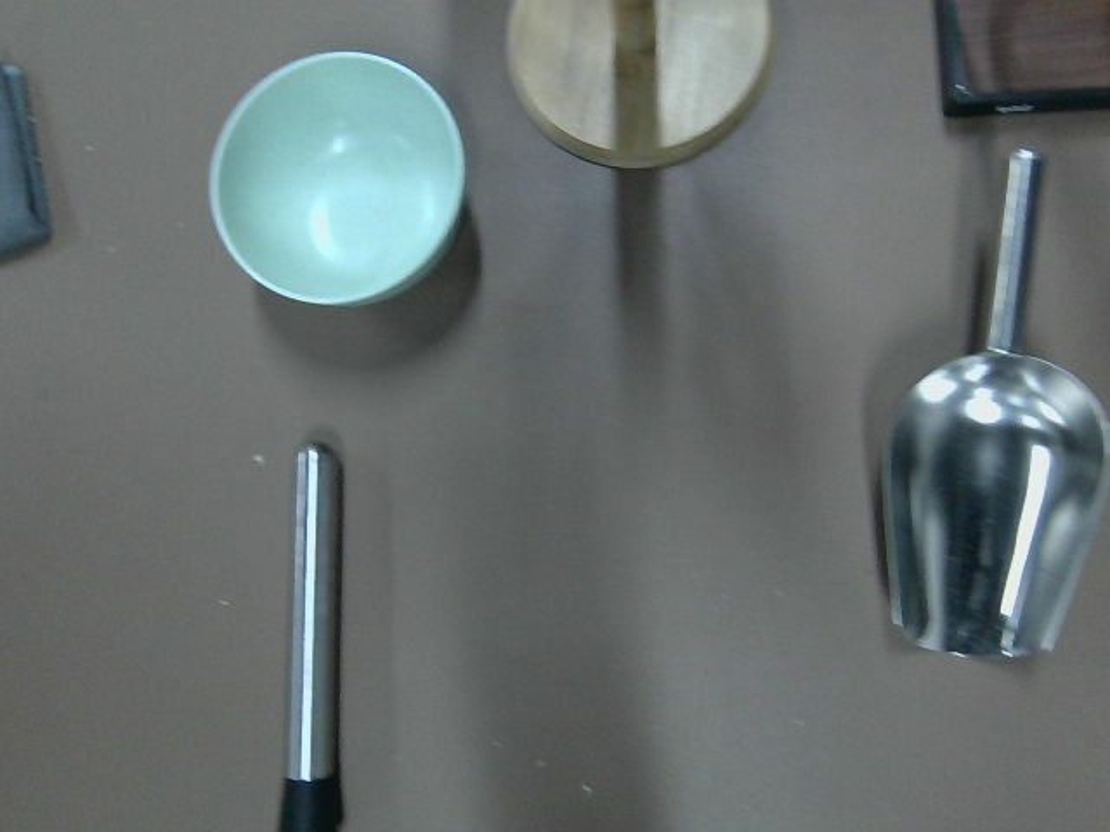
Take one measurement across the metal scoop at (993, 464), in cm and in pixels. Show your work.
True size ≈ 20.0 cm
Edges: (988, 653), (1001, 229)
Size in the image = sqrt((1001 - 988)^2 + (653 - 229)^2) = 424 px
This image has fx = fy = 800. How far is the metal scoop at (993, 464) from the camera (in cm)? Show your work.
Depth = focal length * true size / size in the image = 800 * 20.0 / 424 = 37.7 cm
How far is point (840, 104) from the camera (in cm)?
43.6
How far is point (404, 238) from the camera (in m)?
0.455
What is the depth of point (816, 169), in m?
0.434
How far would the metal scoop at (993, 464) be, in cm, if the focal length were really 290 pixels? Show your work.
Depth = focal length * true size / size in the image = 290 * 20.0 / 424 = 13.7 cm
